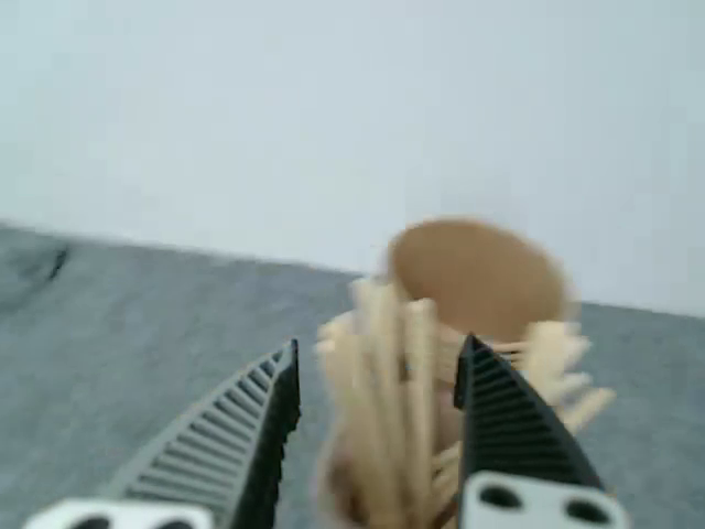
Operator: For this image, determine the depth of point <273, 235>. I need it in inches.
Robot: Roughly 17.0 inches from the viewpoint.
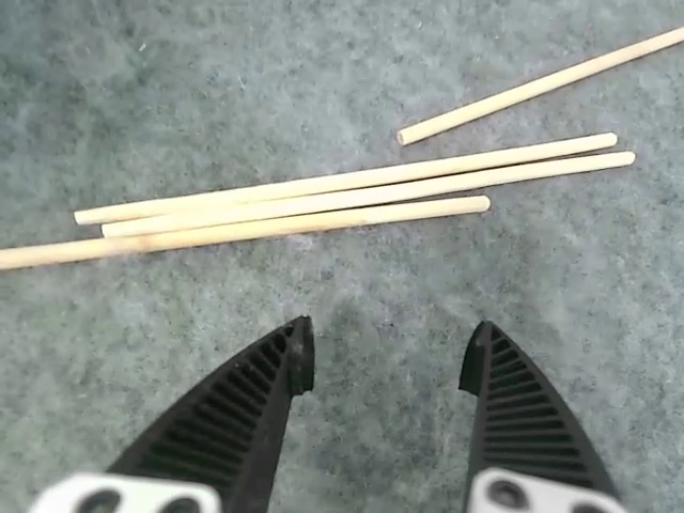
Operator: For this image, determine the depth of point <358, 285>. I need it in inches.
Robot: Roughly 6.1 inches from the viewpoint.
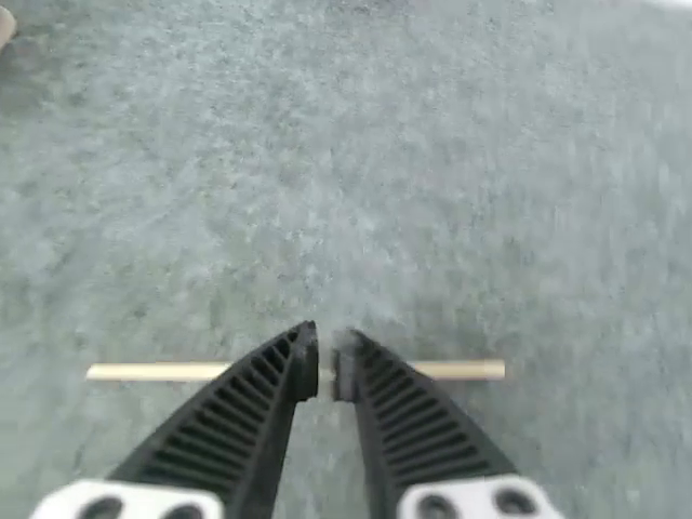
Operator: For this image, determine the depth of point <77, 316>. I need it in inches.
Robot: Roughly 8.7 inches from the viewpoint.
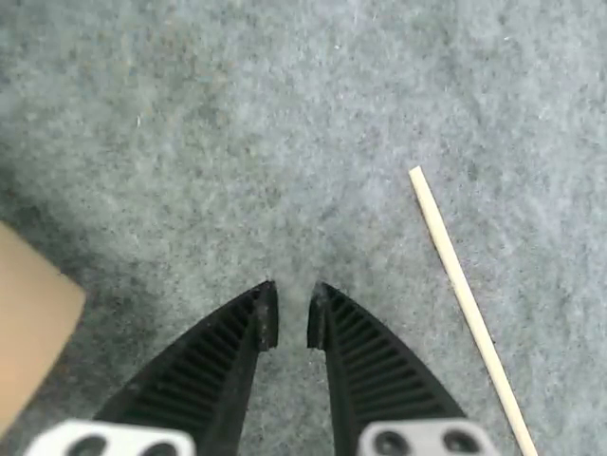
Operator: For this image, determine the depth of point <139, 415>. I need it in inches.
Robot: Roughly 3.1 inches from the viewpoint.
